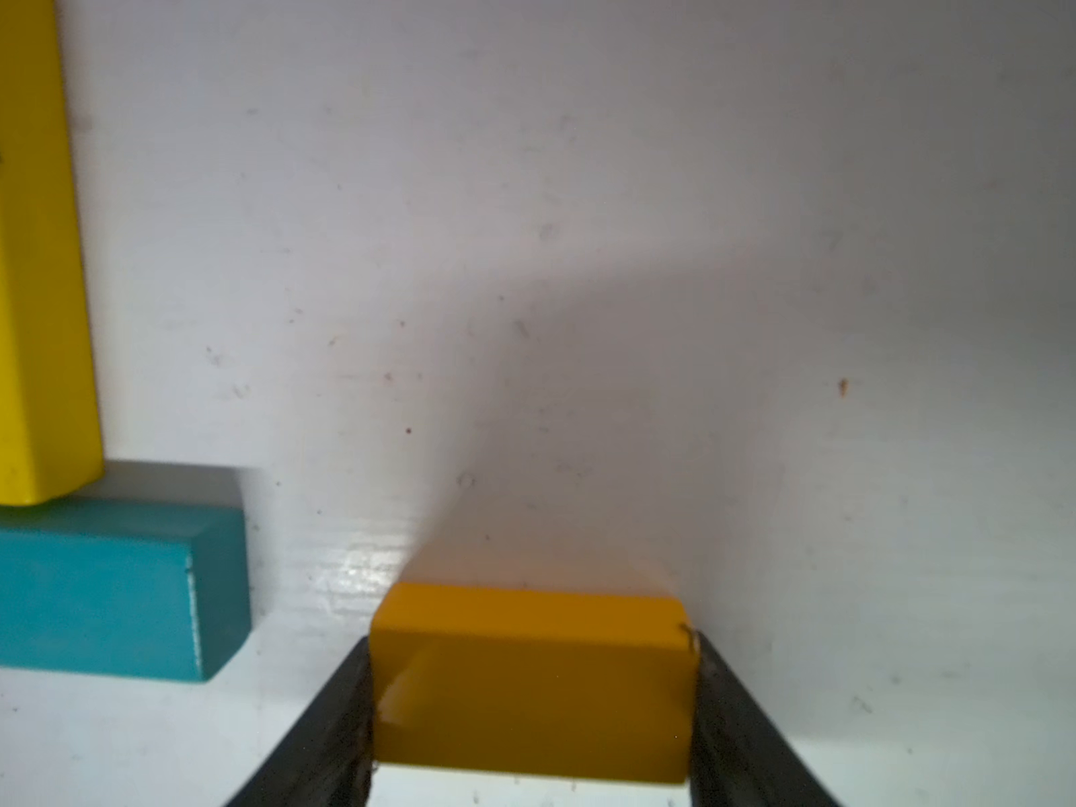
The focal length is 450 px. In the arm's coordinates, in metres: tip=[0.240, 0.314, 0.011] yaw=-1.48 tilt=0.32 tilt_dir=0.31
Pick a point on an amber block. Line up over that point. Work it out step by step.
Amber block: at (531, 682)
Going straight down, the gripper lands at: (522, 658)
Error right in the picture ~ 0.003 m
Error up in the picture ~ 0.007 m, ignoring height (the point only appears below the landing spot because of the viewpoint)
Picture right, in the arm's axes = (cos(yaw), sin(yaw)) = (cos(-1.48), sin(-1.48)) = (0.091, -0.996)
Picture up, in the arm's axes = (-sin(yaw), cos(yaw)) = (0.996, 0.091)
Move = error right * picture right + error up * picture up = 0.003 * (0.091, -0.996) + 0.007 * (0.996, 0.091) = (0.007, -0.002) m
Target = tip + move = (0.240, 0.314) + (0.007, -0.002) = (0.247, 0.312) m
Distance to move = sqrt(0.007**2 + (-0.002)**2) = 0.007 m
Lined up before the move (within 0.02 m)? 0.007 < 0.02, so yes
